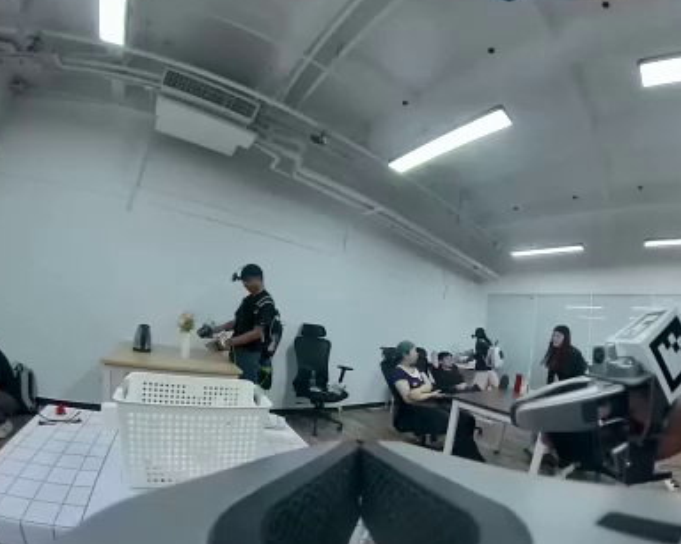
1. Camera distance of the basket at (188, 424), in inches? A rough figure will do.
18 in.
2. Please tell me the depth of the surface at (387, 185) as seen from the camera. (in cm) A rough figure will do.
400 cm.
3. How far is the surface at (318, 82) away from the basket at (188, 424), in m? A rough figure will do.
2.82 m.
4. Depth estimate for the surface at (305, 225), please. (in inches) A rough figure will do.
136 in.
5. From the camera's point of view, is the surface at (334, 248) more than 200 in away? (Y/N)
N.
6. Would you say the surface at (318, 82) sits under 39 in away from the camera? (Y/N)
N.
